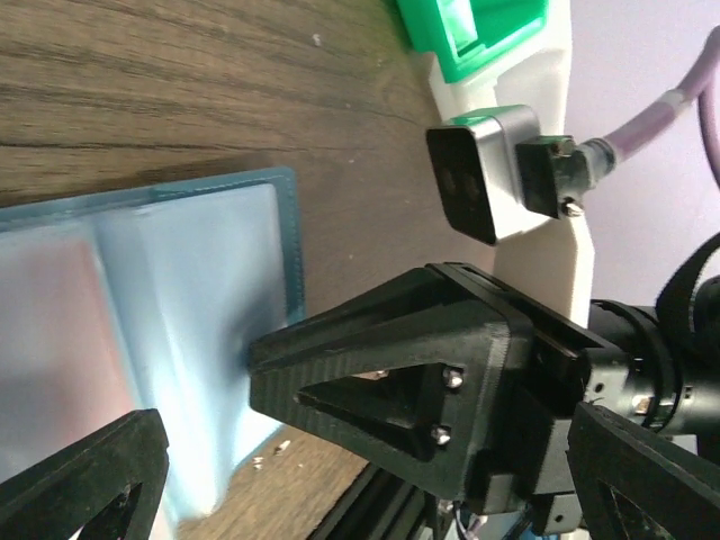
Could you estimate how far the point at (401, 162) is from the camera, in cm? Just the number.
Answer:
28.1
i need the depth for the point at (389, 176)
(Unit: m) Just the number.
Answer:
0.268
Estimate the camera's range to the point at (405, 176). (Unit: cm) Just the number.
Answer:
28.8
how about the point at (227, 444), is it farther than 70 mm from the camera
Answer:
yep
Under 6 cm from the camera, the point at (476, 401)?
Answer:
nope
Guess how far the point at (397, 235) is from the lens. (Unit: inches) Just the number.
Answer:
11.1
